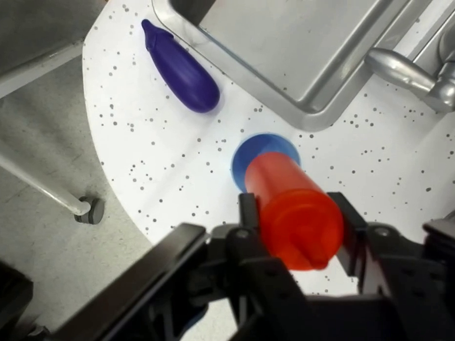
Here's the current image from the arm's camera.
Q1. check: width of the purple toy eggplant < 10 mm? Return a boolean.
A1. False

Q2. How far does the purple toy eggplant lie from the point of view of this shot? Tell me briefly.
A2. That's 274 mm.

